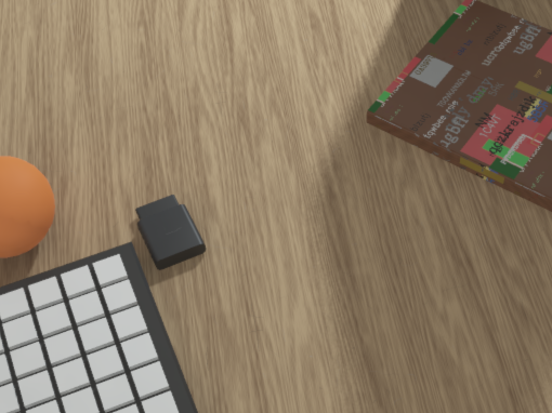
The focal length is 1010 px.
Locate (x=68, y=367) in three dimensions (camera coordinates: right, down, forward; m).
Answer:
(-0.110, 0.086, 0.537)

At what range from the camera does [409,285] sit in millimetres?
576

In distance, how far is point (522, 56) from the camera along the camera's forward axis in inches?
26.30

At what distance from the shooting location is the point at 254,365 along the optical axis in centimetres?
55.0

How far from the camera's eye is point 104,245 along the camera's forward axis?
1.986 feet

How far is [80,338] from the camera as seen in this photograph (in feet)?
1.806

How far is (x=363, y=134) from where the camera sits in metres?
0.649

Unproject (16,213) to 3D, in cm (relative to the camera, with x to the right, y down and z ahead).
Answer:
(-14.6, 0.4, 56.6)

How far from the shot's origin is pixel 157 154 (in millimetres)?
648

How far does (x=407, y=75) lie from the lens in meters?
0.663

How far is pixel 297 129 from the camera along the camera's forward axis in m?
0.654
